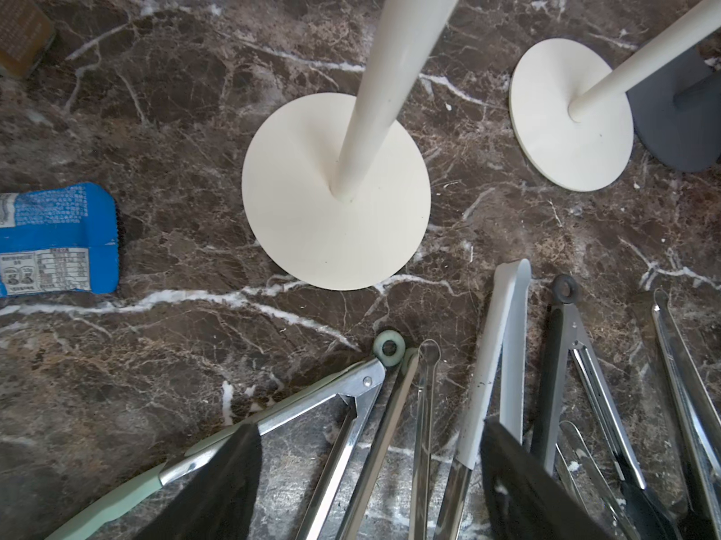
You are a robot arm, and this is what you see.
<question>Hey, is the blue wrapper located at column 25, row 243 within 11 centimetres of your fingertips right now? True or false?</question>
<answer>False</answer>
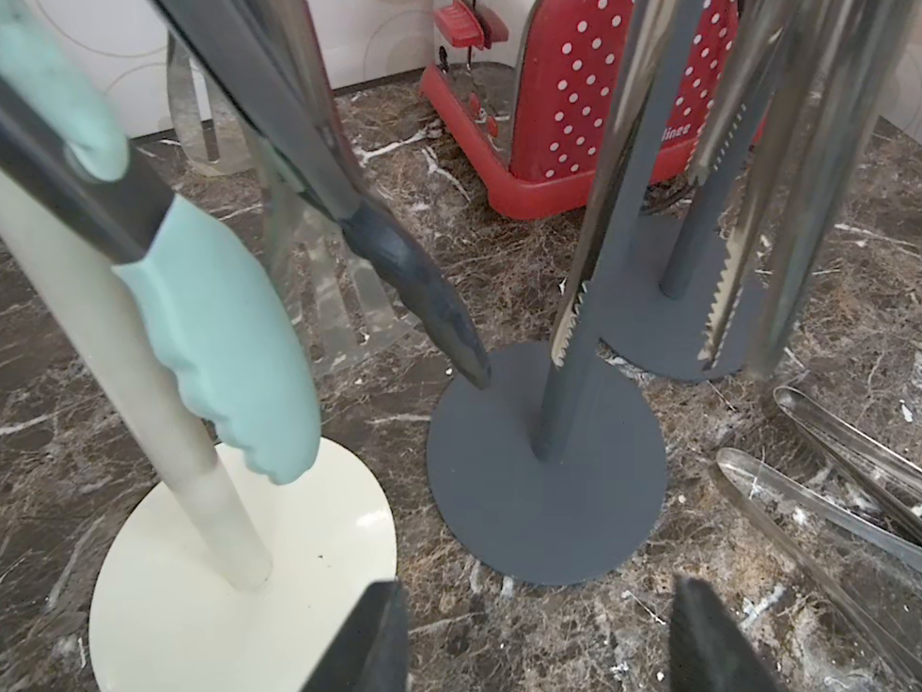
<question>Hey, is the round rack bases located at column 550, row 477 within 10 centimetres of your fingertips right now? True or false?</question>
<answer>False</answer>
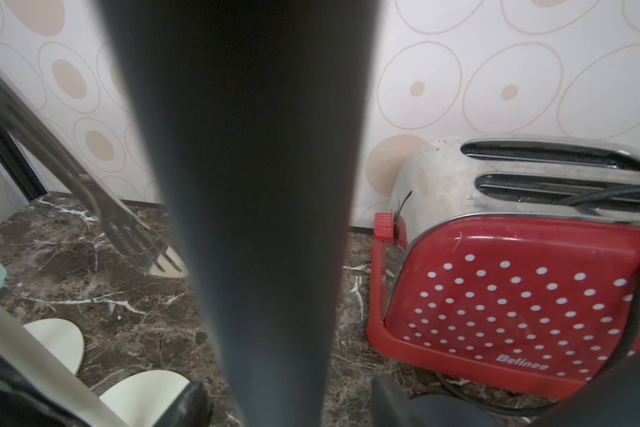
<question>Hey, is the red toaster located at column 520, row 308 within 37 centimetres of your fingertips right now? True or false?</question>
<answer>True</answer>
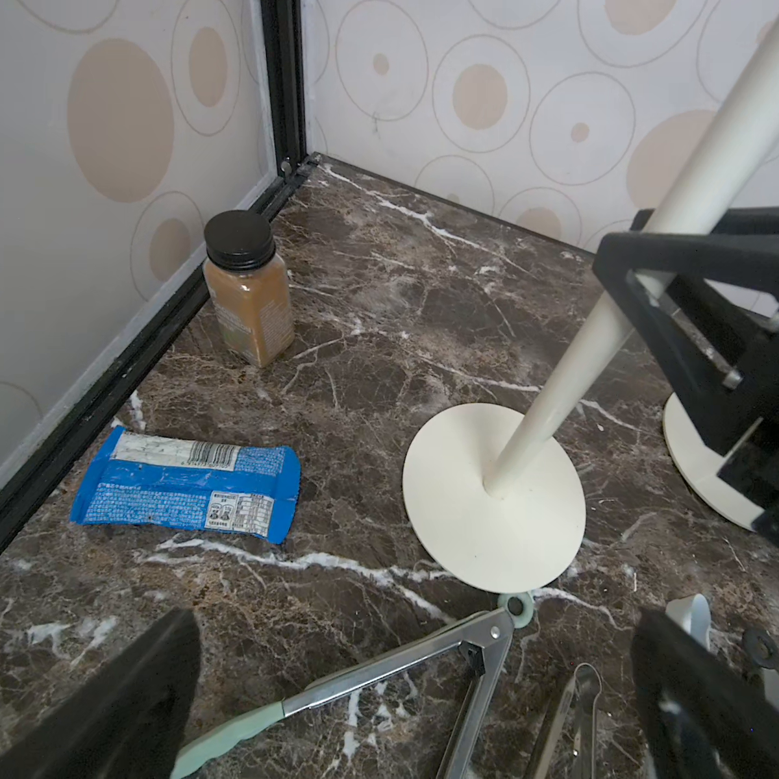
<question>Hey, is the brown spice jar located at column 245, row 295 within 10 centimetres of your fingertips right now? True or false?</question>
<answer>False</answer>
